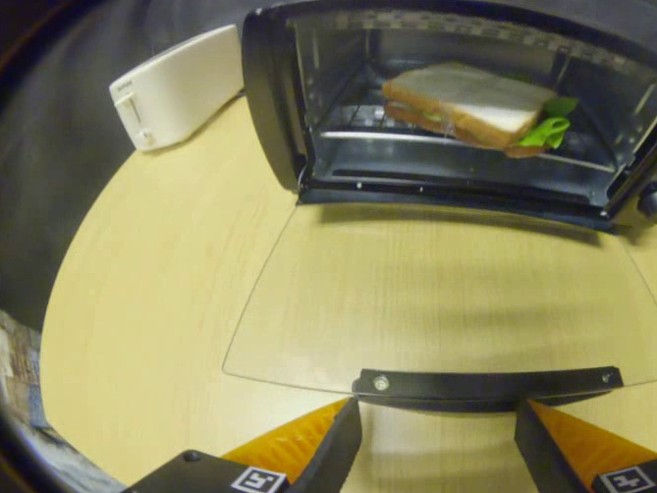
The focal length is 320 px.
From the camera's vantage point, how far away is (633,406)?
11.6 cm

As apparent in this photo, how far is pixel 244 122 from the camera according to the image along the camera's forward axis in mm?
439

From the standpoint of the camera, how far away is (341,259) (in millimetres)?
255

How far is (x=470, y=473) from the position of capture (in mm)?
127

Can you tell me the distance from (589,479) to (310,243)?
0.838ft

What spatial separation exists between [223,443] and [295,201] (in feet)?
0.79

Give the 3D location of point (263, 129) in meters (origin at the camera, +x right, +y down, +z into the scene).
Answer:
(-0.054, -0.095, 0.217)

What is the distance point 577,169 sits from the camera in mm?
212

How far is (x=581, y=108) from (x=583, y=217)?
0.494 feet

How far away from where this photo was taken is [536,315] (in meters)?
0.19

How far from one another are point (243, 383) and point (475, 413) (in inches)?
6.08

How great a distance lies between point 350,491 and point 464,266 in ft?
0.66

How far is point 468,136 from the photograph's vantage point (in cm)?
19.0

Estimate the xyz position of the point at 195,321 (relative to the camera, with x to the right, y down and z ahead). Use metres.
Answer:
(-0.114, 0.063, 0.242)

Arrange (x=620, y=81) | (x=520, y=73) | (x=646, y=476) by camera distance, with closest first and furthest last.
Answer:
(x=646, y=476) → (x=620, y=81) → (x=520, y=73)

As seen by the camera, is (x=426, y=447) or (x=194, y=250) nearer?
(x=426, y=447)

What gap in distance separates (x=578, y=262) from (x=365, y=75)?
338 mm

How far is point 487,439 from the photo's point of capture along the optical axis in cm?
13.9

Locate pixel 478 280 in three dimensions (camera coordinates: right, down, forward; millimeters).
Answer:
(110, 28, 218)

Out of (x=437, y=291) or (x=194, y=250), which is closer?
(x=437, y=291)

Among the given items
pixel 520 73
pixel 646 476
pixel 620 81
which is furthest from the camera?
pixel 520 73

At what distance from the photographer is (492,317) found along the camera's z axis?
19.4cm

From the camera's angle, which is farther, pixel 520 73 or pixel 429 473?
pixel 520 73
